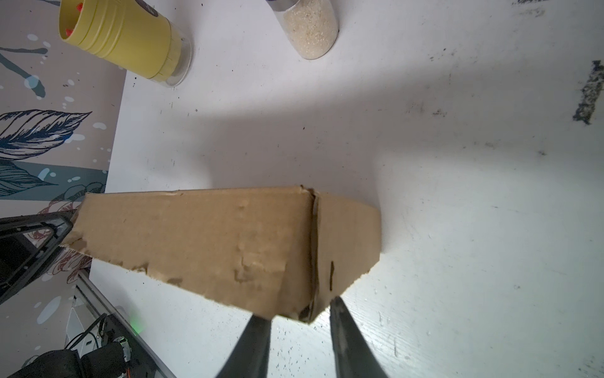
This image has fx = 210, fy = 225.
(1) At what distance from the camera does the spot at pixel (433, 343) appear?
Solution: about 8.0 inches
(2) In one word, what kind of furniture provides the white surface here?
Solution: Table
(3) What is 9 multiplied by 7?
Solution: Nine multiplied by seven is 63.
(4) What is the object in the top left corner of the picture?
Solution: It is a yellow cup lying at an angle, with something red inside it.
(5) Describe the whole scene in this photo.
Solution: A worn brown cardboard piece sits in the middle of the view, with two dark gripper fingertips just below it. Behind it is a scuffed white tabletop with a yellow cup and a clear container of pale grains near the top edge. On the left, a patterned covering with leaf designs and some dark equipment can be seen.
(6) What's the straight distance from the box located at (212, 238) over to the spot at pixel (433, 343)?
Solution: about 9.0 inches
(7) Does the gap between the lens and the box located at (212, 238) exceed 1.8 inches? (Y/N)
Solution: Y
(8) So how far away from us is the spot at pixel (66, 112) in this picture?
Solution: about 20.6 inches
